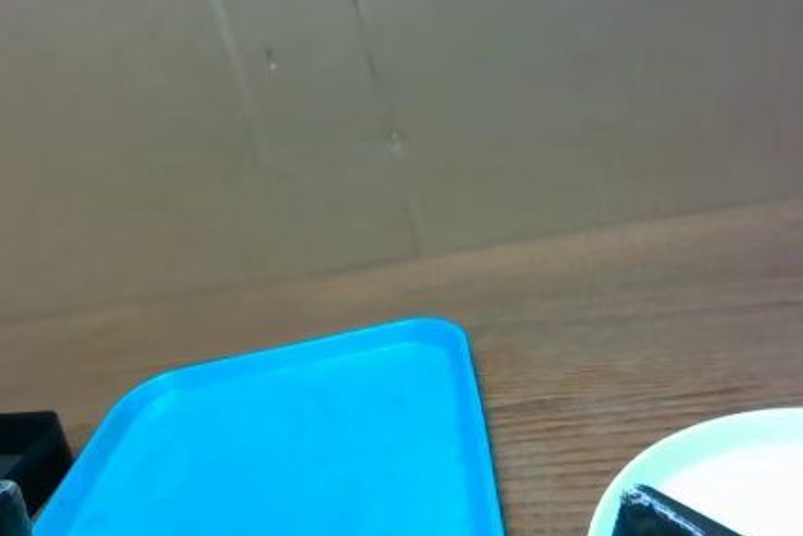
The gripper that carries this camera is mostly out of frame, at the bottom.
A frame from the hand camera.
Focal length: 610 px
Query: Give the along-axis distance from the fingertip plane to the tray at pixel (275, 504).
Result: 0.212m.
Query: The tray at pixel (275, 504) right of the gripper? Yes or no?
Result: No.
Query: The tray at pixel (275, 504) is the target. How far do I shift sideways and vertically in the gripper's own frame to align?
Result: Left 0.027m / down 0.200m.
